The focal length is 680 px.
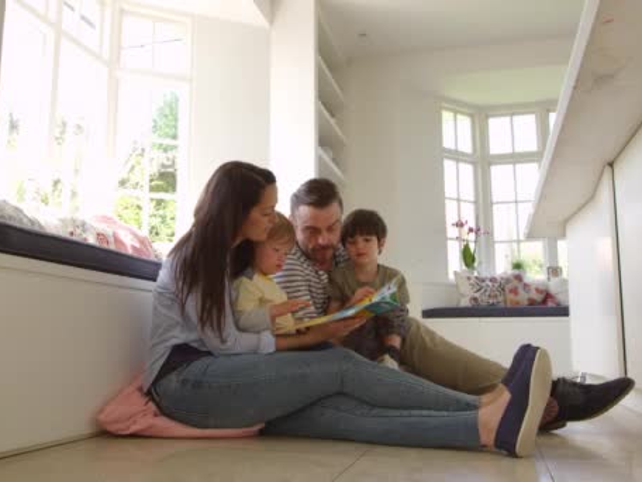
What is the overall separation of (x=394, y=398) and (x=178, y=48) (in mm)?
3953

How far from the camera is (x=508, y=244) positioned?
661 centimetres

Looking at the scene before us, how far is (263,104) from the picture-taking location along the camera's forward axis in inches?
192

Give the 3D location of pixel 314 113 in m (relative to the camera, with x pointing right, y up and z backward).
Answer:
(-0.05, 0.91, -4.83)

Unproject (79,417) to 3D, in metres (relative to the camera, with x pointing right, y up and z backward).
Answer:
(-0.57, -0.42, -1.57)

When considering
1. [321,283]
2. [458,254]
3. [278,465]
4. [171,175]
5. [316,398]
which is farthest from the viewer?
[458,254]

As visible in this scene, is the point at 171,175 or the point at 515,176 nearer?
the point at 171,175

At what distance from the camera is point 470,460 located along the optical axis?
4.37ft

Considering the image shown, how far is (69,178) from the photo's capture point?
4.16 metres

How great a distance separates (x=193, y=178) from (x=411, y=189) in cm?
226

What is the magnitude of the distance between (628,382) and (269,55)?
3849 millimetres

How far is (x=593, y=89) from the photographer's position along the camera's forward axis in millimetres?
1614

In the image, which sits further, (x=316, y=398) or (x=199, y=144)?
(x=199, y=144)

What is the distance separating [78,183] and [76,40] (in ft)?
2.97

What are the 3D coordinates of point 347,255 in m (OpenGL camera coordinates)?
(0.09, -0.05, -2.26)

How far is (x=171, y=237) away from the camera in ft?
15.4

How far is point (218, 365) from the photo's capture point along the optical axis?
5.18ft

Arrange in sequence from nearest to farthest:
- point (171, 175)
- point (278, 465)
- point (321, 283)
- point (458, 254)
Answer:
point (278, 465)
point (321, 283)
point (171, 175)
point (458, 254)

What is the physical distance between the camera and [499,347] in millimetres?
5409

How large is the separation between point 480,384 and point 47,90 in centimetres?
304

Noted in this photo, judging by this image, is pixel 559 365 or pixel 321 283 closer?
pixel 321 283

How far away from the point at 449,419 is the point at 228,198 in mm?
716

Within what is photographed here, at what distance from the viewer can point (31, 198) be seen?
3.72 metres
